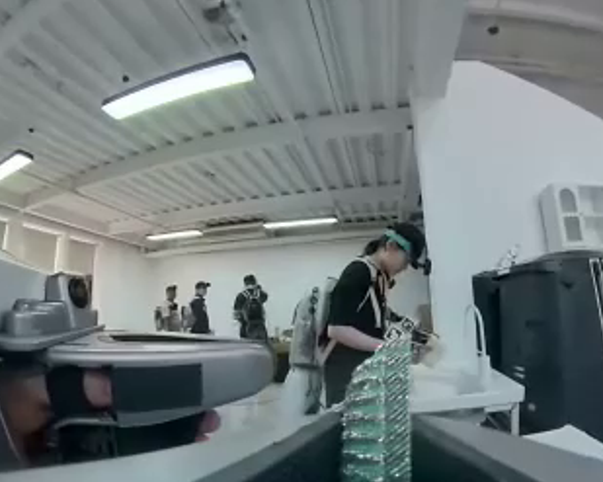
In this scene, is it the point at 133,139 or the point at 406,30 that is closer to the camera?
the point at 406,30

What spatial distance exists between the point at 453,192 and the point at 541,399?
54.65 inches

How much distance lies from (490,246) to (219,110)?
271.1 cm

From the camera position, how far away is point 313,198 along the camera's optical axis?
4162 millimetres

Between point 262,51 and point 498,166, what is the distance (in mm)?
2309

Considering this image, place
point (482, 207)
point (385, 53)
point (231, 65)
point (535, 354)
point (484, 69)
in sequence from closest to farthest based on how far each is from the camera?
point (535, 354) < point (231, 65) < point (385, 53) < point (482, 207) < point (484, 69)

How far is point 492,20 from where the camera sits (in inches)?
161.94

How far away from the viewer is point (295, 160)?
3.423 meters

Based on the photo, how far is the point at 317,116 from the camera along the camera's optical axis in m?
2.640

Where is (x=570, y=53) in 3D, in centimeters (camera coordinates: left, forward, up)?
(-545.7, 415.7, 436.0)

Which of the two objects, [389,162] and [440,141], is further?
[389,162]

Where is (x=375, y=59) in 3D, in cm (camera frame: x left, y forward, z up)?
(-47.8, 194.9, 133.9)

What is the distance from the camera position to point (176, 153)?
9.869 ft

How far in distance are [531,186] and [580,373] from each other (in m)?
2.086

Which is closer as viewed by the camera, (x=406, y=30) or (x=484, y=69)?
(x=406, y=30)

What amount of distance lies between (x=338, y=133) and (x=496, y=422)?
8.085ft

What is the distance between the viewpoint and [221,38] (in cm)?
179.1

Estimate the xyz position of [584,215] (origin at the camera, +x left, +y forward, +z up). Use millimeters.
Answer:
(-2575, 1940, 312)

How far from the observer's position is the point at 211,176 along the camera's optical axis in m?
3.750

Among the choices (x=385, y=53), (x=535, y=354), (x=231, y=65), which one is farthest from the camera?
(x=385, y=53)

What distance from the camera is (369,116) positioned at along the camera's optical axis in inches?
98.74

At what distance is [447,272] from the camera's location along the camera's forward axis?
65.73 inches

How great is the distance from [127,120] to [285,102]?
1.475 meters
